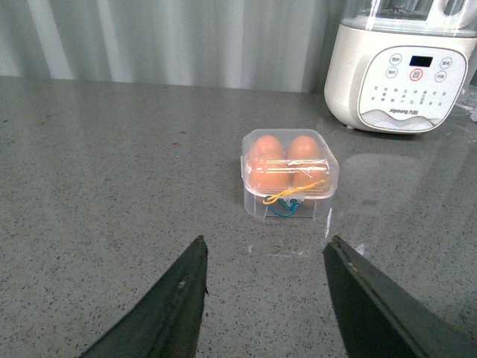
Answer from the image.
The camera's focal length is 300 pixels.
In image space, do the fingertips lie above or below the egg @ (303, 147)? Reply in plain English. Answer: In the picture, the fingertips are below the egg @ (303, 147).
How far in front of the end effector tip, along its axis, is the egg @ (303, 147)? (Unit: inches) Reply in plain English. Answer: The forward distance from the fingertips along the gripper's axis to the egg @ (303, 147) is 9.6 inches.
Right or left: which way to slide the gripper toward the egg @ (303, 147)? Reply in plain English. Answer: Aligning the TCP with the egg @ (303, 147) requires a shift to the right.
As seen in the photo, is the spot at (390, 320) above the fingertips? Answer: No.
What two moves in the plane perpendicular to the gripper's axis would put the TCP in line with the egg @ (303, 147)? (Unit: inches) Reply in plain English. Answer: Aligning the claw with the egg @ (303, 147) in the gripper's frame takes 2.7 inches to the right and 2.7 inches down.
